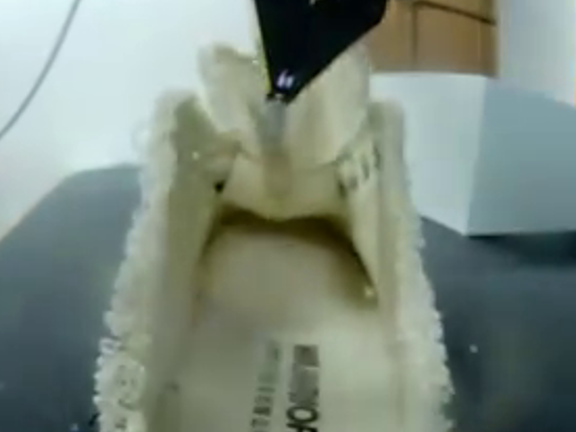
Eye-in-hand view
Input: Which one's further back, pixel (178,3) or pixel (120,426)? Answer in JSON.
Output: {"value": "pixel (178,3)"}
Input: Work out how far pixel (470,343) is from the camera's viewpoint. Use mm. Answer in JSON.
Output: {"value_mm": 194}
Input: i need the depth for pixel (172,26)
Use mm. Answer in JSON.
Output: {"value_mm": 1393}
Input: I'm wondering how far pixel (456,270) is from pixel (120,426). Use mm. Answer in JSON.
Output: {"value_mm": 266}
